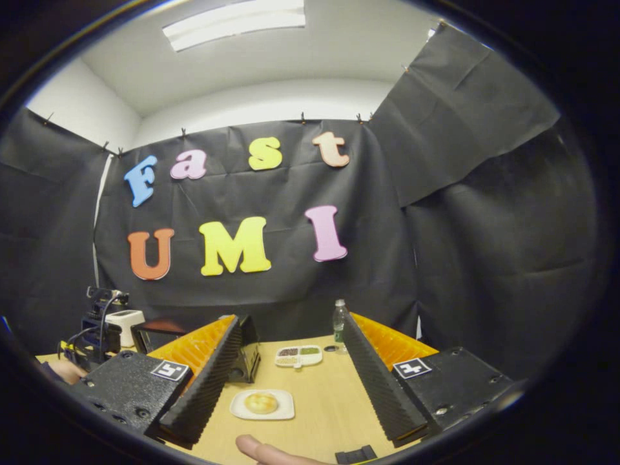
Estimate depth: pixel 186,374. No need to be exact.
~5 cm
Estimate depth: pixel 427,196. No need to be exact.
~85 cm
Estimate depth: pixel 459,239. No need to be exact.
~68 cm
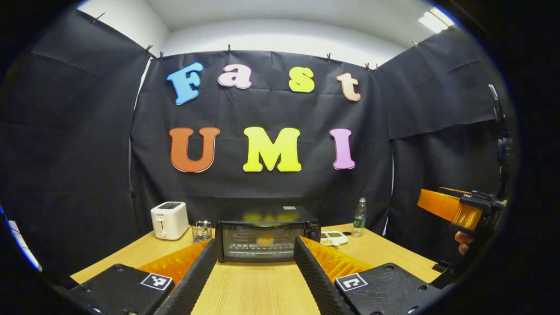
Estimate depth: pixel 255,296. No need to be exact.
~29 cm
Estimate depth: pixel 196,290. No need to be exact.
~7 cm
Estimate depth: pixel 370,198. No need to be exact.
~97 cm
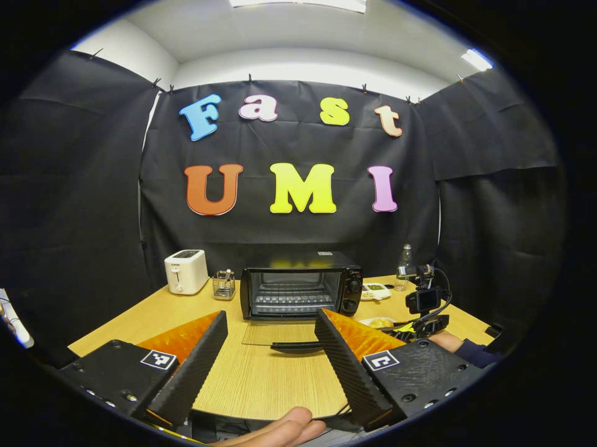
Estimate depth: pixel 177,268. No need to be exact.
~56 cm
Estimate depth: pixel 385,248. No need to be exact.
~97 cm
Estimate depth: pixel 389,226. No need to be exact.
~97 cm
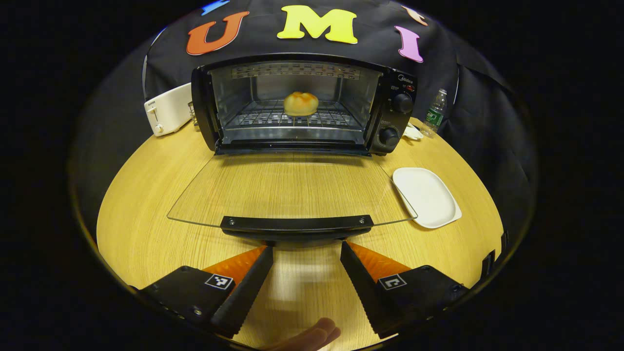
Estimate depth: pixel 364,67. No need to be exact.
~14 cm
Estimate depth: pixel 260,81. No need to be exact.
~29 cm
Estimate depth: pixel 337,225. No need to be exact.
~12 cm
